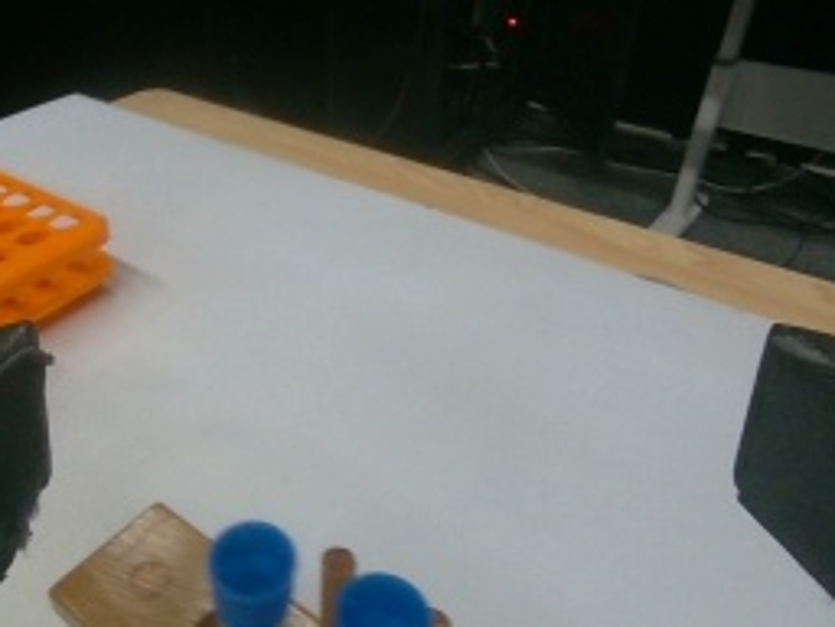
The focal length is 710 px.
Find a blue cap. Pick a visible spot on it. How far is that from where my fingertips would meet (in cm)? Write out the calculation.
Where the fingertips would meet: pixel (374, 350), depth ≈ 11.2 cm
Blue cap: pixel (249, 553), depth ≈ 13.0 cm
Forward = object depth - fingertip depth = 13.0 - 11.2 = 1.8 cm
Right of the fingertips ≈ -2.2 cm
Down from the fingertips ≈ 3.8 cm
Distance = √(forward² + right² + down²) = √(1.8² + (-2.2)² + 3.8²) = 4.7 cm
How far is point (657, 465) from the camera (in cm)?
30.6
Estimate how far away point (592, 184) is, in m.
1.89
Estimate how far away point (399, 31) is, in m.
1.53
